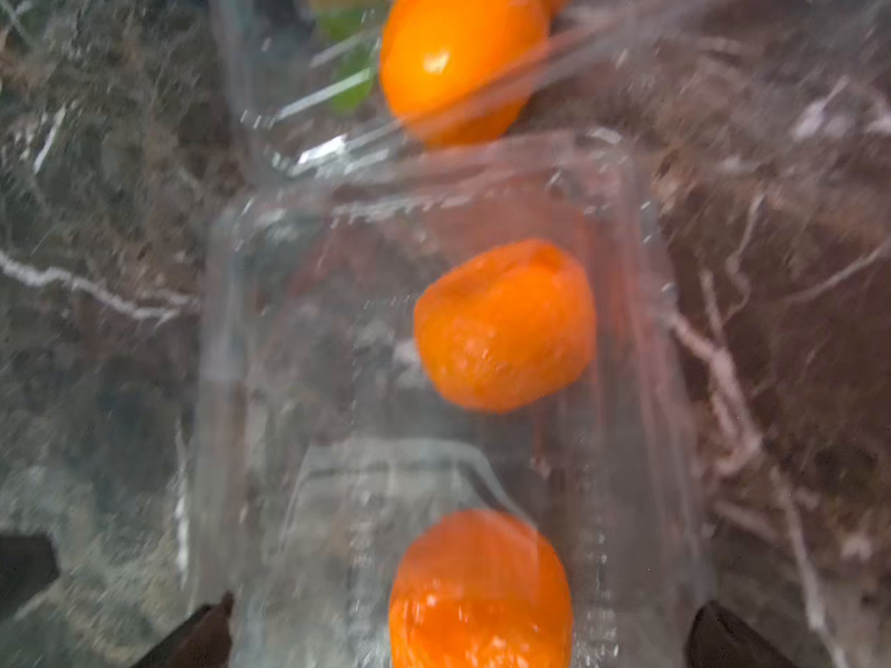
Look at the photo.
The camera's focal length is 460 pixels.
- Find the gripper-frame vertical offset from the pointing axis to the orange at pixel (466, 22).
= 112 mm up
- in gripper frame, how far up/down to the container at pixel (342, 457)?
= 30 mm down
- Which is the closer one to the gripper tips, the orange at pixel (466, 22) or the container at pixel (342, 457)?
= container
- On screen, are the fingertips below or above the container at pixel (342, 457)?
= below
